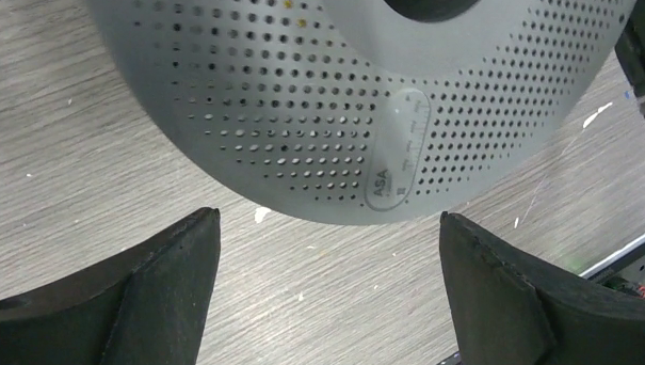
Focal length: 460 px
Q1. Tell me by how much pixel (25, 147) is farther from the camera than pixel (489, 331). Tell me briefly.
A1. 6.9 cm behind.

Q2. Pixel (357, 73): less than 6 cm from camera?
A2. No

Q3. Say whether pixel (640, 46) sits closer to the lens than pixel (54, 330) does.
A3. No

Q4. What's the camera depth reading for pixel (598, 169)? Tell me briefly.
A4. Close to 33.0 cm.

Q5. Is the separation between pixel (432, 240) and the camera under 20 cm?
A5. No

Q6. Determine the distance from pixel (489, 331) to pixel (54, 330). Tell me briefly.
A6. 8.3 cm or so.

